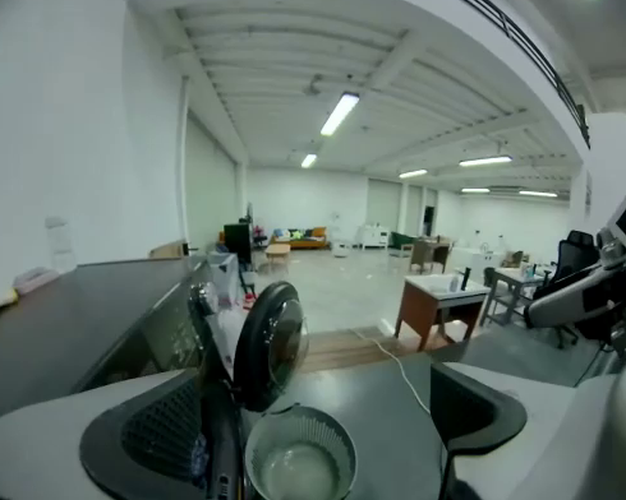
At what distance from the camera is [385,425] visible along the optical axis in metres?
0.637

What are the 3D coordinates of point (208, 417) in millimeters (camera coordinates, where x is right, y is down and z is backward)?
(-286, 446, -365)

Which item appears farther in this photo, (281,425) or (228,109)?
(228,109)

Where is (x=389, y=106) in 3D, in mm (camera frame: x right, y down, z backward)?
(1065, -2077, -2380)

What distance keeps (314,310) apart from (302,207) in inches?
158.91

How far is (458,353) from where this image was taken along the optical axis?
1068mm

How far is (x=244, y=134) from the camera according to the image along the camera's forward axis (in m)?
3.528

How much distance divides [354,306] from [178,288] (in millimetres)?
2430

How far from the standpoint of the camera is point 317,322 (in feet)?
6.748

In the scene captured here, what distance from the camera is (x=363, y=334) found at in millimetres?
1635

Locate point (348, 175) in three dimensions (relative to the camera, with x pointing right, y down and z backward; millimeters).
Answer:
(1068, -2309, -5788)

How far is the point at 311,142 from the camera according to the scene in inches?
158.58

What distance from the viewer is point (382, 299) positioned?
2.677 m

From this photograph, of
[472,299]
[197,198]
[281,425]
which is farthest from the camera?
[197,198]

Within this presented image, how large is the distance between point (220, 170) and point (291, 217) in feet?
8.815

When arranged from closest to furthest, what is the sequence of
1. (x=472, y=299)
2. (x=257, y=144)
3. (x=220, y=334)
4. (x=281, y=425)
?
(x=220, y=334) < (x=281, y=425) < (x=472, y=299) < (x=257, y=144)

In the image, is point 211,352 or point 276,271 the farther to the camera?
point 276,271

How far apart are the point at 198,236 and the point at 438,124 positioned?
4.005 metres

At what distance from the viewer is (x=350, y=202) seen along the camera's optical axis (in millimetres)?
5910

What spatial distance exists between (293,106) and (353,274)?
3.091 meters

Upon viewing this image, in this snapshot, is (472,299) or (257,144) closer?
(472,299)

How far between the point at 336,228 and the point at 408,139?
10.497ft

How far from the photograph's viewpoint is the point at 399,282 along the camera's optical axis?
3.377m
